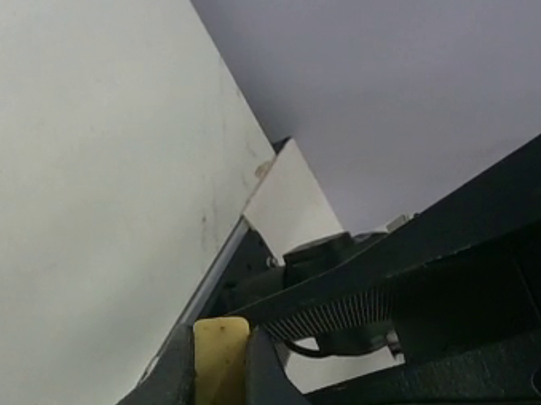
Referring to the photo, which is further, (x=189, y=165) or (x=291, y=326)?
(x=189, y=165)

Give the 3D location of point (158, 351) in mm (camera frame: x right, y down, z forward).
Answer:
(-79, 105, 429)

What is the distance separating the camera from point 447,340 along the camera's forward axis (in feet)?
0.61

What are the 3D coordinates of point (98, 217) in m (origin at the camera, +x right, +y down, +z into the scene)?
(-0.120, 0.011, 0.431)

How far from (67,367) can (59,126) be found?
0.551ft

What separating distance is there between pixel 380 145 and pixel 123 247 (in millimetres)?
390

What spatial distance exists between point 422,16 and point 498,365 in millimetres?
583

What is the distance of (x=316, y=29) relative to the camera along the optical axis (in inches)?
27.46

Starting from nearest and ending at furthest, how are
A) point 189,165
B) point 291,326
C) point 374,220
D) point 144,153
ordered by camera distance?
point 291,326 → point 144,153 → point 189,165 → point 374,220

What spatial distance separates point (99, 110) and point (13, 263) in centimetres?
16.1

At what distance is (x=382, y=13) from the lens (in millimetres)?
675

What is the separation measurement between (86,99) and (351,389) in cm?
37.7

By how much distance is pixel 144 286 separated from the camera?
445 millimetres

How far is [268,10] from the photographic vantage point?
701mm

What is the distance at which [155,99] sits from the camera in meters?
0.55

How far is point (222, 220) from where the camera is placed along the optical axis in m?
0.57

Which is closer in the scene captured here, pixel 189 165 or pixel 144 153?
pixel 144 153

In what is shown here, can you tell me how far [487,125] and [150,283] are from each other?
43.1 centimetres

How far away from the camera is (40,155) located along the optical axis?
0.41 metres

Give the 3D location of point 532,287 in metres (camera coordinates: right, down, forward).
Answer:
(0.070, 0.023, 0.167)

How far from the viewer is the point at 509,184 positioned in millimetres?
151

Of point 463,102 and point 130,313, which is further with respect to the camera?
point 463,102

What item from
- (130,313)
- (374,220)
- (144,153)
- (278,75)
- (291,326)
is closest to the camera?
(291,326)
